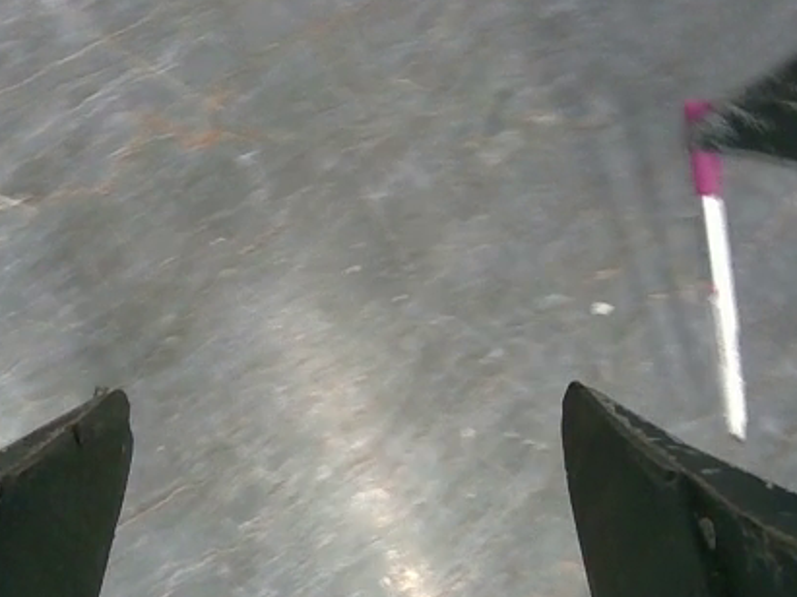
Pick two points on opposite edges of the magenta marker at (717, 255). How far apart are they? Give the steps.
Real size ~ 18.7 cm
Opposite edges: (697, 102), (742, 438)
Apparent size = sqrt((742 - 697)**2 + (438 - 102)**2) = 339 px
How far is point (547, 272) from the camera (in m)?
0.38
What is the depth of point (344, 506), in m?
0.34
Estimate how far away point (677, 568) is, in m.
0.10
